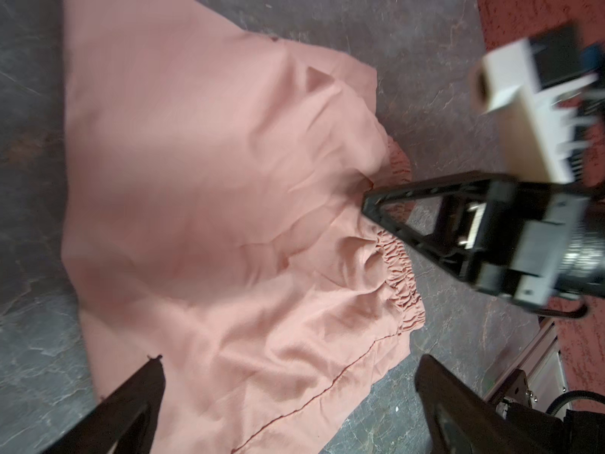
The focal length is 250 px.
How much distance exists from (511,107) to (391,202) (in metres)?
0.088

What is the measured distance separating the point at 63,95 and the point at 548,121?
0.967ft

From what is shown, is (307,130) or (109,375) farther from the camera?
(307,130)

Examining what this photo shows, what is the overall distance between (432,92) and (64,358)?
50.8cm

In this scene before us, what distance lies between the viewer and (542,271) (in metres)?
0.143

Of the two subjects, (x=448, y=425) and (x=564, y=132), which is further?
(x=564, y=132)

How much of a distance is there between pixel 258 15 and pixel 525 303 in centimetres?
30.0

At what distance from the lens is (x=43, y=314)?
0.460 feet

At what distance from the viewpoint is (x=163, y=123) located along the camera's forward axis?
15.3 centimetres

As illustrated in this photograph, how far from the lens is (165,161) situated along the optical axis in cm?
15.6

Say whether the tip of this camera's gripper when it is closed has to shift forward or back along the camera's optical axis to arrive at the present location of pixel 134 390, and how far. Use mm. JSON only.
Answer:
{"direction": "back", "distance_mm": 19}

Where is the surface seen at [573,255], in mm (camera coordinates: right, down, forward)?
(157, 16, 156)

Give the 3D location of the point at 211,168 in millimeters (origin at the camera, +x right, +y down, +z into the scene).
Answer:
(-60, -36, 165)

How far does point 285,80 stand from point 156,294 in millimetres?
158

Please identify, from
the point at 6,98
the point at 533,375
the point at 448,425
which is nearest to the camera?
the point at 448,425

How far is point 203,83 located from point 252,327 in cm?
15.3

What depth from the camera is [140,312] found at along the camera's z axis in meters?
0.147

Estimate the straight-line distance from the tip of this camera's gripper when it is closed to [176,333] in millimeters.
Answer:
95

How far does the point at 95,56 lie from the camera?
146 millimetres

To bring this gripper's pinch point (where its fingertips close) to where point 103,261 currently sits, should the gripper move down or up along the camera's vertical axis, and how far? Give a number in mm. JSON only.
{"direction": "up", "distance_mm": 32}

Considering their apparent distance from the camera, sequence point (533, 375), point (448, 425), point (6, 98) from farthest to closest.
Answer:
1. point (533, 375)
2. point (6, 98)
3. point (448, 425)

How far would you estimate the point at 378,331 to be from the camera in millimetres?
228

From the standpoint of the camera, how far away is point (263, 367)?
0.589ft

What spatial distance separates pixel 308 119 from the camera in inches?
7.57

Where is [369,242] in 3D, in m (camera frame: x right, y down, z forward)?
(0.058, 0.013, 0.227)

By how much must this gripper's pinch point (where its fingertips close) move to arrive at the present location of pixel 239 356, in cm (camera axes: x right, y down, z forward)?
(-3.8, 3.2, 7.8)
